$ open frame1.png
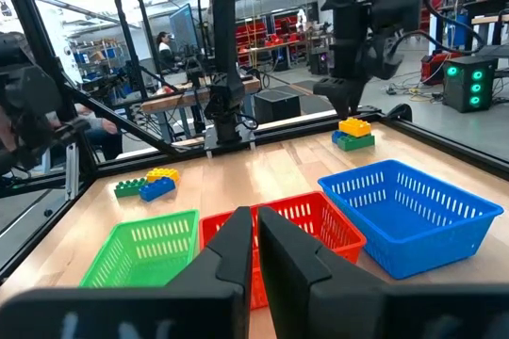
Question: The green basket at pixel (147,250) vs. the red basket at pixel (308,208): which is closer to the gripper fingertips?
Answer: The red basket

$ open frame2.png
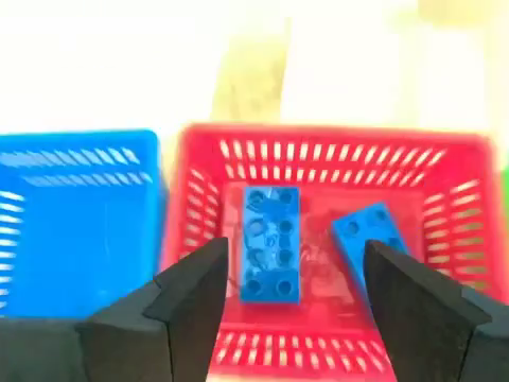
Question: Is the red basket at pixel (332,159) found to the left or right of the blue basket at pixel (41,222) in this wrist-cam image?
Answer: Right

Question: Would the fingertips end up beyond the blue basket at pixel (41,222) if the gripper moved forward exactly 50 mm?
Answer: No

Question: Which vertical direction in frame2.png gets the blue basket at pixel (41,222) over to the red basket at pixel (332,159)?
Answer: Up

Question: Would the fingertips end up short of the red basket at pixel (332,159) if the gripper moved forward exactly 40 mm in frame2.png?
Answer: Yes

